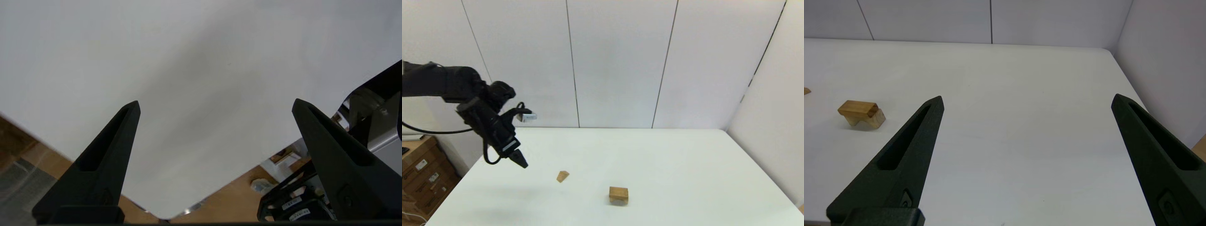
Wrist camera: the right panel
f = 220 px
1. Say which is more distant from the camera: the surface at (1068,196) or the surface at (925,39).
the surface at (925,39)
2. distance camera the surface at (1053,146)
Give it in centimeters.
~38.3 cm
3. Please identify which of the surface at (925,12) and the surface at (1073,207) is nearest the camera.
the surface at (1073,207)
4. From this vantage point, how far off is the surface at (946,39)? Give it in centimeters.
~67.6 cm
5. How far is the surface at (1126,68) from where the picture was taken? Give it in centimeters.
~59.6 cm
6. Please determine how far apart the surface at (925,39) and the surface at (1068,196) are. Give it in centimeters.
~61.2 cm
